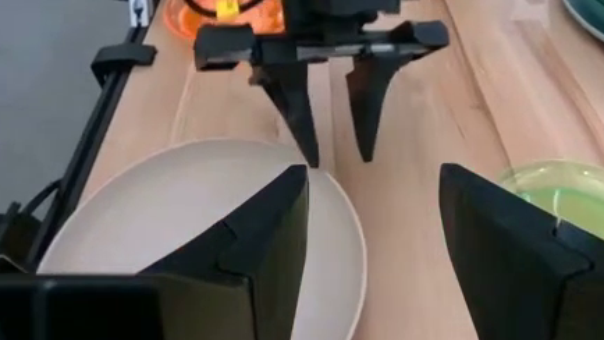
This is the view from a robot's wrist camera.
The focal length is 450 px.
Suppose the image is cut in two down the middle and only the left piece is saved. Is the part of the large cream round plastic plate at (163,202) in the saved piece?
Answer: Yes.
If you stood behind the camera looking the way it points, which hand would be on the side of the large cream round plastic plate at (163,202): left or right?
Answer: Left.
